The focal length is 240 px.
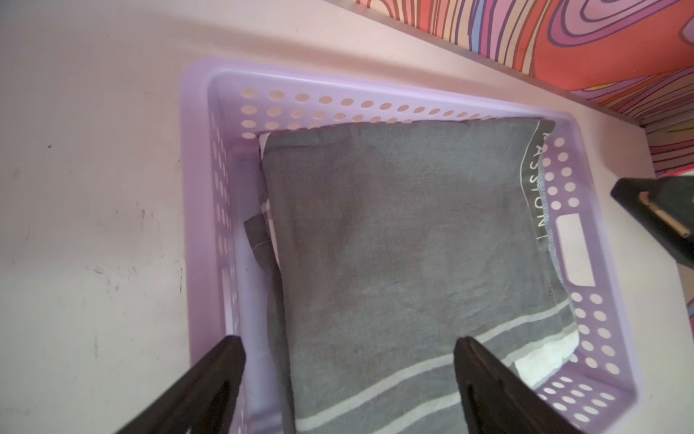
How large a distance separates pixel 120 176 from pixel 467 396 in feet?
0.736

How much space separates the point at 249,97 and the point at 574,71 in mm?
537

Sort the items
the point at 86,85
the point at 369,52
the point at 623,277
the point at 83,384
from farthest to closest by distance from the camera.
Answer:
1. the point at 623,277
2. the point at 369,52
3. the point at 86,85
4. the point at 83,384

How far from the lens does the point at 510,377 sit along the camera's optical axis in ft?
0.236

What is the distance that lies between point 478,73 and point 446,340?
332mm

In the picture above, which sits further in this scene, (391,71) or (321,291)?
(391,71)

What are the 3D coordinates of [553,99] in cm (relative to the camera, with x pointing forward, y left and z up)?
(39.9, -34.0, 17.6)

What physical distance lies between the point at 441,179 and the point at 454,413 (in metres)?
0.151

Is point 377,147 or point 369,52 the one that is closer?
point 377,147

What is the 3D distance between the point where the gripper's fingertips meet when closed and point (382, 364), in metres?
0.066

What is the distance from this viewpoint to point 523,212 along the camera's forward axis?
22.9 cm

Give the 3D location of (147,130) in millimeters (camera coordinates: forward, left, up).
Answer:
(171, 141, 55)

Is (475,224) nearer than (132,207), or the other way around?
(132,207)

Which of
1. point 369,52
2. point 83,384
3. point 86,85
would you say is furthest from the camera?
point 369,52

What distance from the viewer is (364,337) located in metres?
0.148

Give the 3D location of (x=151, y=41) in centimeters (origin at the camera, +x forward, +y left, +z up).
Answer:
(18.1, 14.7, 12.0)

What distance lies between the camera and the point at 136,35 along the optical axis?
0.584 ft

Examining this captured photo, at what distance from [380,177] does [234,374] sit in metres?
0.134

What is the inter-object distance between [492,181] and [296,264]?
7.37 inches

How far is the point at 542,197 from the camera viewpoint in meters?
0.244

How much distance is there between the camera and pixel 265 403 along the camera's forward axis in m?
0.171

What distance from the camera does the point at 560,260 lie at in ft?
0.832

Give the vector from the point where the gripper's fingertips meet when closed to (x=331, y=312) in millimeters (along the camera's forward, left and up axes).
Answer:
(49, 9, -4)

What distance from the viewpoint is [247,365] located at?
0.561ft

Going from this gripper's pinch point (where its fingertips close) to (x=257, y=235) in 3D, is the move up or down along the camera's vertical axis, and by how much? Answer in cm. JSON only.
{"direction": "up", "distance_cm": 3.7}

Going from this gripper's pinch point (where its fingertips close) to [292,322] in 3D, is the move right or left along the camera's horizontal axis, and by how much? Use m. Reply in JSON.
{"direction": "left", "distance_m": 0.031}

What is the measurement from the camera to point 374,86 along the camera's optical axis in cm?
15.2
